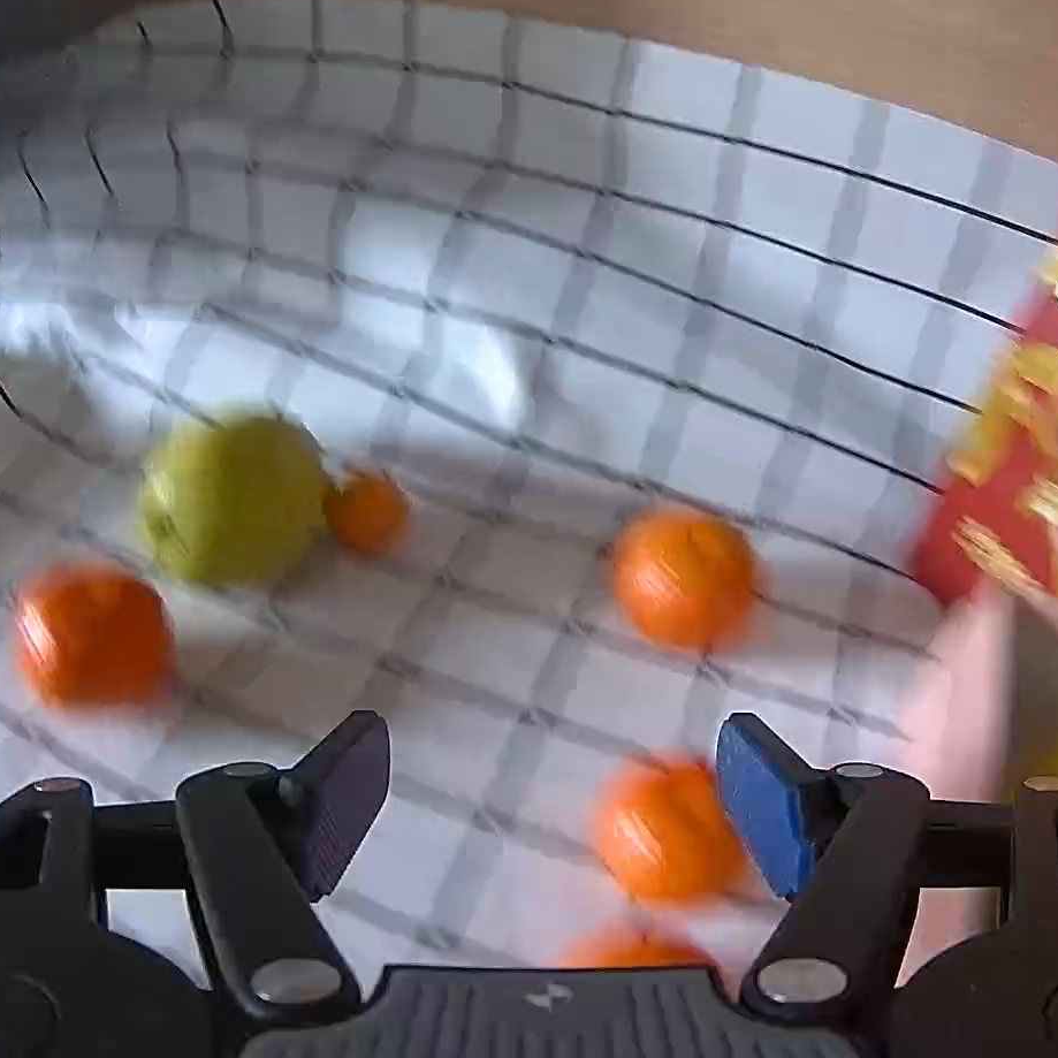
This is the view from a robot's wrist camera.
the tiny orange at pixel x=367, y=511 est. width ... 30 millimetres
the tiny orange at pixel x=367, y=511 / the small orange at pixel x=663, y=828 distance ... 149 millimetres
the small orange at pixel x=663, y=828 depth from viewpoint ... 201 millimetres
